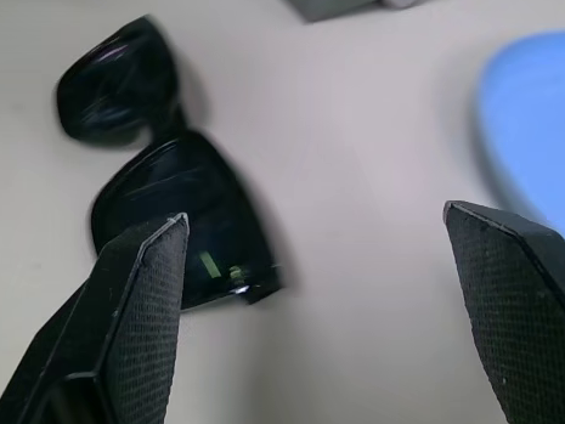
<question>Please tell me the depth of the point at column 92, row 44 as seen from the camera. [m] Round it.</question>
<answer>0.24 metres</answer>
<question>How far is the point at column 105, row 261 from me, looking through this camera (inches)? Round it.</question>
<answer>3 inches</answer>
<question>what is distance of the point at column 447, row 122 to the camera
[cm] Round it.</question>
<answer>24 centimetres</answer>
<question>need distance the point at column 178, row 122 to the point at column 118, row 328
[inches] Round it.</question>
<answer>6 inches</answer>
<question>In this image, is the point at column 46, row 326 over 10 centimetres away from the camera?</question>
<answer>no</answer>
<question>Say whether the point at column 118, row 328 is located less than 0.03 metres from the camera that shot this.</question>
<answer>no</answer>
